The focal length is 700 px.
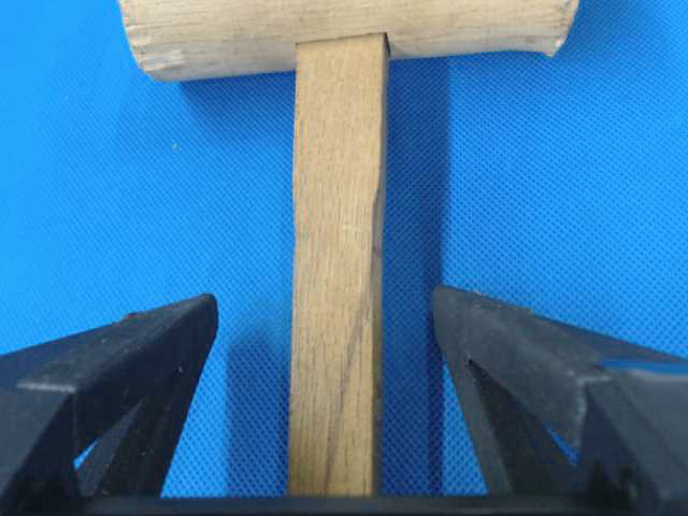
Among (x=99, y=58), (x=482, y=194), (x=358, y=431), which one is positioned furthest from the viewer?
(x=99, y=58)

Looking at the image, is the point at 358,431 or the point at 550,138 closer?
the point at 358,431

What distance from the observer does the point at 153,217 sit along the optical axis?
184 mm

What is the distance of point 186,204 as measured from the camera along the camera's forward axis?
184 mm

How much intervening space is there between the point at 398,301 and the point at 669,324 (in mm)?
58

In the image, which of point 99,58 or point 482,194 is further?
point 99,58

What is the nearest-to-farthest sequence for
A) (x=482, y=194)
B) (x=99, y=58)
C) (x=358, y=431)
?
(x=358, y=431) < (x=482, y=194) < (x=99, y=58)

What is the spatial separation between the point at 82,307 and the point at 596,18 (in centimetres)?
15.3

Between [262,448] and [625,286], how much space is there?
0.285 feet

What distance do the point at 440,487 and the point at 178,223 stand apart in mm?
93

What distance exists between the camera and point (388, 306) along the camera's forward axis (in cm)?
16.0

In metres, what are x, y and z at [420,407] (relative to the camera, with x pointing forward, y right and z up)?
(0.149, 0.017, -0.030)

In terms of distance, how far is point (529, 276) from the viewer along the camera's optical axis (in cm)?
15.9

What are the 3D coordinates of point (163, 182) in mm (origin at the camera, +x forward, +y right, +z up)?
(188, -47, 23)

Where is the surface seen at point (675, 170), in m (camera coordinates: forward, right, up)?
(0.163, 0.078, 0.023)

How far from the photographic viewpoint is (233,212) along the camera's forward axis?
181 millimetres

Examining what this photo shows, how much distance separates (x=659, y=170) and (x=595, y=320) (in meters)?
0.04

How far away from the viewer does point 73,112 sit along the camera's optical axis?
203 mm

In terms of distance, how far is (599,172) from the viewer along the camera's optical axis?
0.17 m

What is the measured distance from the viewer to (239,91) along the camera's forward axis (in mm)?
195

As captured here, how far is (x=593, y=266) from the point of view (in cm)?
15.7

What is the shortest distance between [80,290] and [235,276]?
0.134ft

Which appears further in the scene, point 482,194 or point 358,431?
point 482,194
